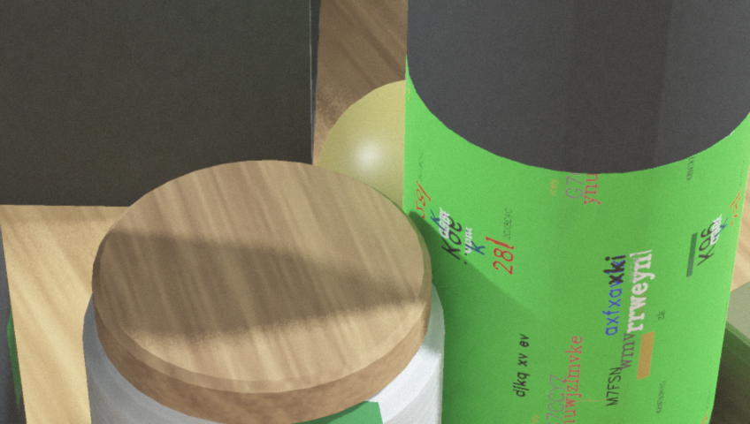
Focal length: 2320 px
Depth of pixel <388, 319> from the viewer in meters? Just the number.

0.546

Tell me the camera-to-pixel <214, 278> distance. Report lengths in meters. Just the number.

0.556

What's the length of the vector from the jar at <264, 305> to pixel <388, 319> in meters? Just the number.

0.030

